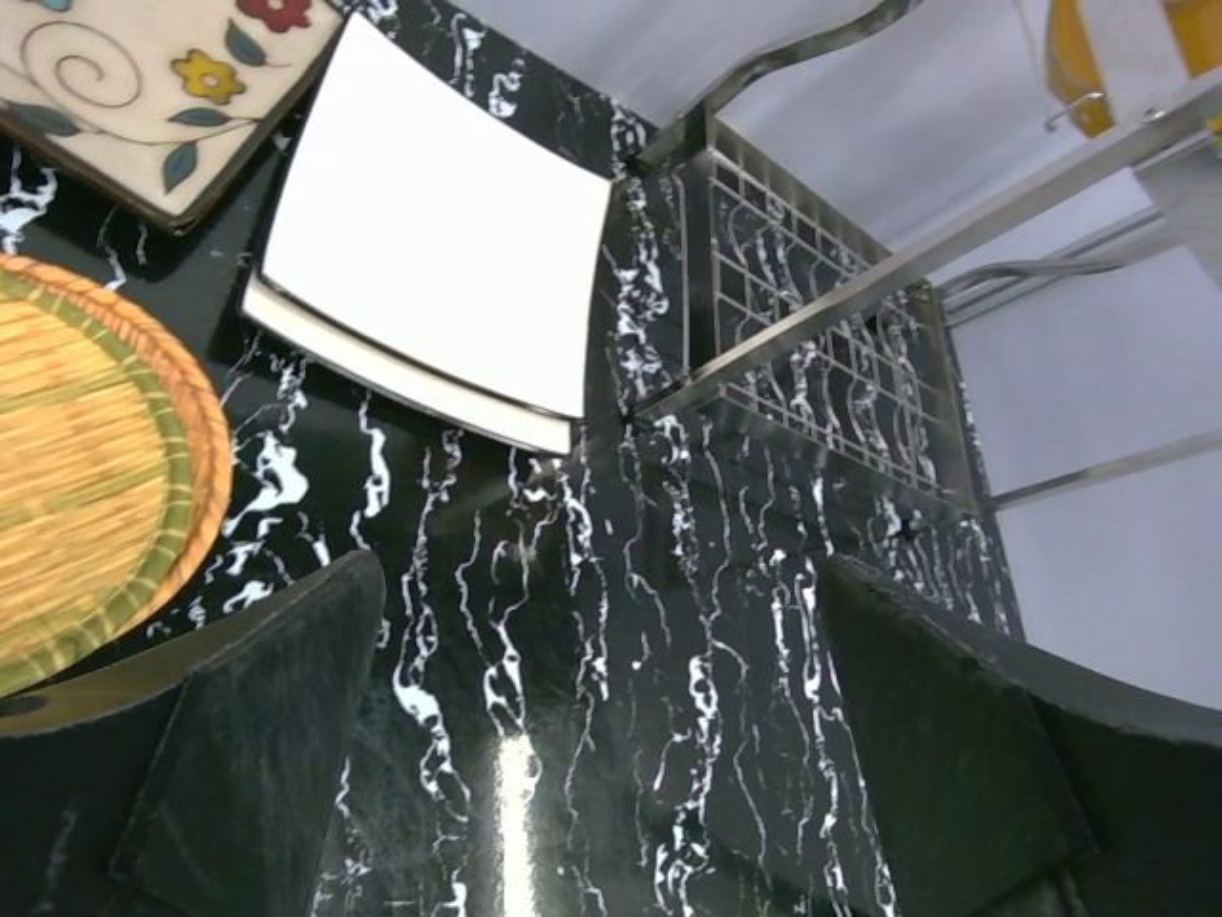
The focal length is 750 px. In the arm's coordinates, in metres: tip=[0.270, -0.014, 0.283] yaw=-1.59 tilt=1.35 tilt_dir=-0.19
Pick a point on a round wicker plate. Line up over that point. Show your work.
Round wicker plate: at (77, 478)
Where the gripper would land: (238, 694)
Offset right in the image ≈ -0.087 m
Offset up in the image ≈ 0.077 m
Image right, in the arm's axes = (cos(yaw), sin(yaw)) = (cos(-1.59), sin(-1.59)) = (-0.019, -1.000)
Image up, in the arm's axes = (-sin(yaw), cos(yaw)) = (1.000, -0.019)
Move = offset right × image right + offset up × image up = -0.087 × (-0.019, -1.000) + 0.077 × (1.000, -0.019) = (0.079, 0.086) m
Goal = tip + move = (0.270, -0.014) + (0.079, 0.086) = (0.349, 0.072) m
Distance to move = √(0.079² + 0.086²) = 0.117 m
Lined up before the move (within 0.02 m)? 0.117 ≥ 0.02, so no
